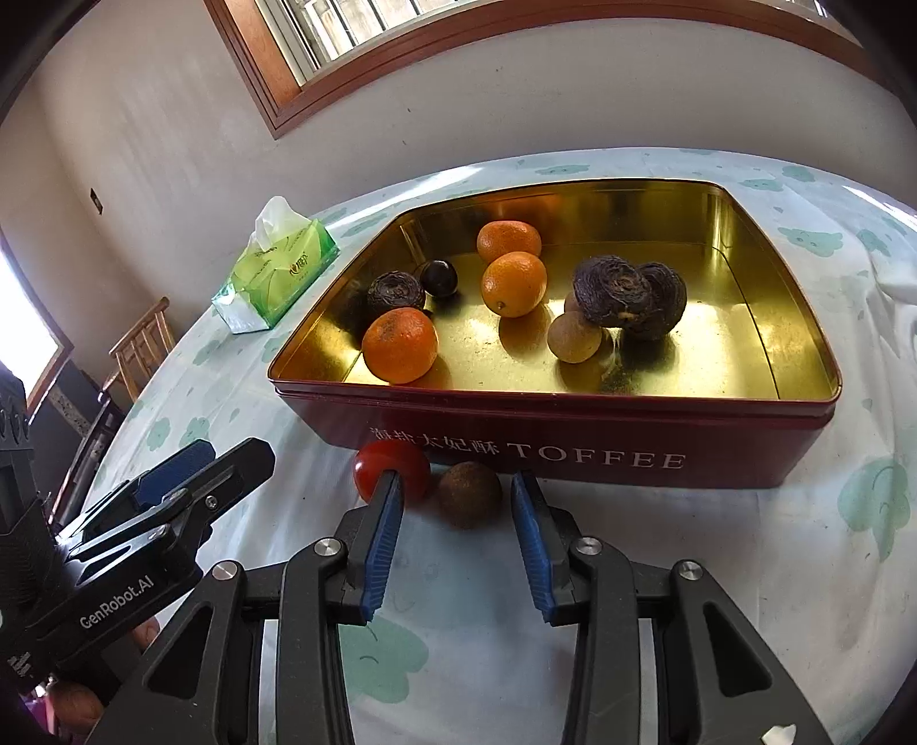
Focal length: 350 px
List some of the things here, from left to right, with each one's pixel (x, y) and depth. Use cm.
green tissue pack: [287, 250], 32.1 cm
red tomato: [377, 457], 13.0 cm
dark purple wrinkled fruit: [391, 290], 21.6 cm
brown round fruit: [400, 345], 17.0 cm
dark purple wrinkled fruit: [438, 277], 22.5 cm
brown round fruit: [469, 495], 11.7 cm
brown round fruit: [496, 239], 20.4 cm
brown round fruit: [513, 285], 17.9 cm
brown round fruit: [572, 338], 15.1 cm
dark purple wrinkled fruit: [610, 291], 12.9 cm
dark purple wrinkled fruit: [668, 289], 13.4 cm
red gold tin box: [748, 378], 12.0 cm

